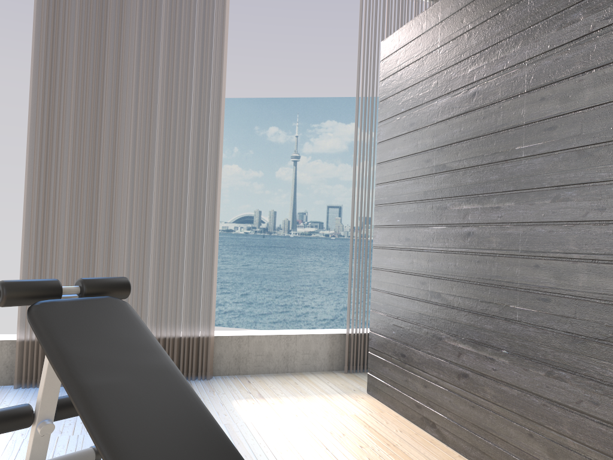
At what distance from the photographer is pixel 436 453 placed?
2337 millimetres

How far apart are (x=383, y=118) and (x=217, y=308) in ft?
105

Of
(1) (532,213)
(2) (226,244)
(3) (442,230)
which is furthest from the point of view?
(2) (226,244)

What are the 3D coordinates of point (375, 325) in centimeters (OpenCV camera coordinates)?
(41, 57, 315)

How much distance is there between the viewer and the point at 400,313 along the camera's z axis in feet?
9.45

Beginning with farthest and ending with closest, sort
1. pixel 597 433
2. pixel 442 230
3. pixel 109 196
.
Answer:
pixel 109 196 → pixel 442 230 → pixel 597 433

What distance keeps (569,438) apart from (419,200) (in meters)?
1.32

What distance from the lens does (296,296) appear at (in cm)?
3305

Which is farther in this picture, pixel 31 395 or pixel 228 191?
pixel 228 191

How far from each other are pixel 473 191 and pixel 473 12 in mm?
813

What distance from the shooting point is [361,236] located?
106 ft

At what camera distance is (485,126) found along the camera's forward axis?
7.45 feet

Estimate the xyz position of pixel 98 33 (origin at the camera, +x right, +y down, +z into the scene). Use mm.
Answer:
(-1240, -1172, 3165)

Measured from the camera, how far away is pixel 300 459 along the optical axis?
2.21m

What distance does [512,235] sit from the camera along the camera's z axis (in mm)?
2082

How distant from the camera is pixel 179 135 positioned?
3305 mm

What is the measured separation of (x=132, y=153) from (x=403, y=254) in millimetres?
1722

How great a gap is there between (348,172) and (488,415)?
30.8 m

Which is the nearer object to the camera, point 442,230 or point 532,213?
point 532,213

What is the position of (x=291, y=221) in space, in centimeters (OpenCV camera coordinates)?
(-96, -51, 3323)

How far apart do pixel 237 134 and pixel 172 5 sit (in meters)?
31.3

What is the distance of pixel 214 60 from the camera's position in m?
3.37

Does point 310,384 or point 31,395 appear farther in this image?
point 310,384
